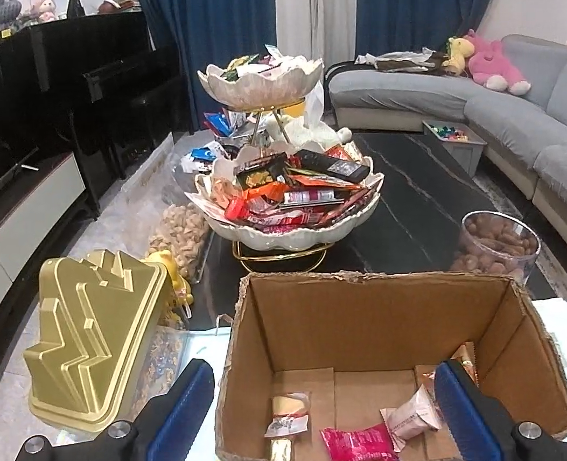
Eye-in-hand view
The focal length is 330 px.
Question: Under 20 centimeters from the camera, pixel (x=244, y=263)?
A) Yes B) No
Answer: B

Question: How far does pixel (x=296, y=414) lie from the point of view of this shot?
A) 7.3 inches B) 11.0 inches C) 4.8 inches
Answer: B

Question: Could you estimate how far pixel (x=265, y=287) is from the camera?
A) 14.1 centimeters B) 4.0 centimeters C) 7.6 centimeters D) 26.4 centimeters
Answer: D

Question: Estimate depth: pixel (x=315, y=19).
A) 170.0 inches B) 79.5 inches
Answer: B

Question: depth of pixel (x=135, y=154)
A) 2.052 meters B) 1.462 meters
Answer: A

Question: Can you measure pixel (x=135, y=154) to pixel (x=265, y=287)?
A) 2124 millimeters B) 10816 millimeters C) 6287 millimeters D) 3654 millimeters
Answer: A

